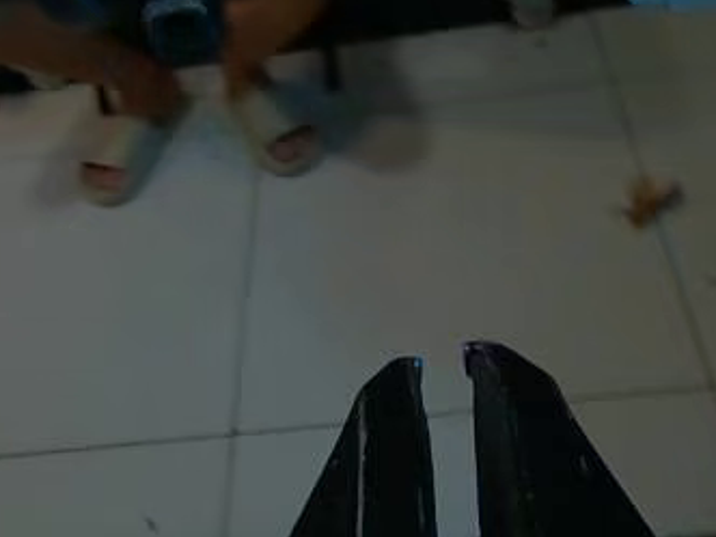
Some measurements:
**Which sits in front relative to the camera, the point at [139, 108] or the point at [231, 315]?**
The point at [231, 315].

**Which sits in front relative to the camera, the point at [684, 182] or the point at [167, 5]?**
The point at [167, 5].

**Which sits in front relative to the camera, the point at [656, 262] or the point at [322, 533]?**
The point at [322, 533].

